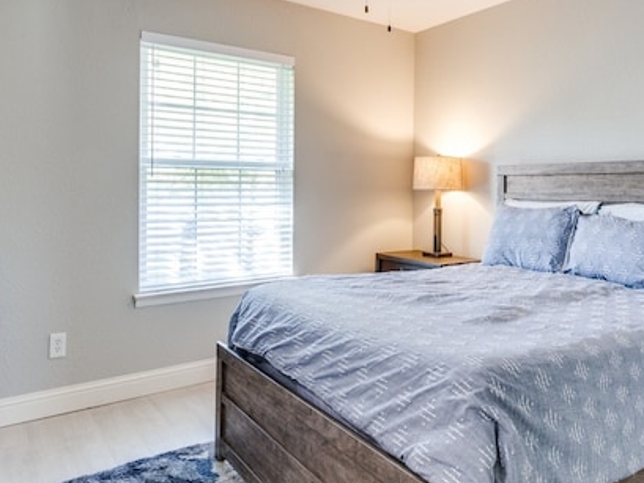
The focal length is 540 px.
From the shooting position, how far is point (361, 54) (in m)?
3.93

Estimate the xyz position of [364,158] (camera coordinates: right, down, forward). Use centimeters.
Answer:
(32, -63, 400)

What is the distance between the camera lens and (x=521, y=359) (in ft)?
4.60

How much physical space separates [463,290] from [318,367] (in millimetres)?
876

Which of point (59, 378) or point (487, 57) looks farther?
point (487, 57)

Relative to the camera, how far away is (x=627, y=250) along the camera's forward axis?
2358 millimetres

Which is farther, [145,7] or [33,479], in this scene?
[145,7]

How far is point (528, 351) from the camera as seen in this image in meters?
1.45

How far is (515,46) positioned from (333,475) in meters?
2.92

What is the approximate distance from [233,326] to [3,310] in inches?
51.7

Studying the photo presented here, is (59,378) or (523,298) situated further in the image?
(59,378)

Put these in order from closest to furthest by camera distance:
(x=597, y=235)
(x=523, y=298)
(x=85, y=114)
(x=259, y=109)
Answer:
(x=523, y=298), (x=597, y=235), (x=85, y=114), (x=259, y=109)

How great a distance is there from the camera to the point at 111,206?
3.10 meters

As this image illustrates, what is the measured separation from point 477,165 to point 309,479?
263cm

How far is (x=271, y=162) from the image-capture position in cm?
360

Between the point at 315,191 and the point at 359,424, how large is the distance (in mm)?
2404

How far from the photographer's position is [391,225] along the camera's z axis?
13.8 feet

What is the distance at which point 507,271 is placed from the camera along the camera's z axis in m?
2.84

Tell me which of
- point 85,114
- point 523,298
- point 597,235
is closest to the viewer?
point 523,298

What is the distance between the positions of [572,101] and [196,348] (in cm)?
274

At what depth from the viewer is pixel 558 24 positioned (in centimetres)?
313

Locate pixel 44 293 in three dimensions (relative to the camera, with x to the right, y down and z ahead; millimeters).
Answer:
(-1441, 263, 2973)

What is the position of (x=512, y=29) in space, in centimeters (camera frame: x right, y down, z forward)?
(127, -141, 342)
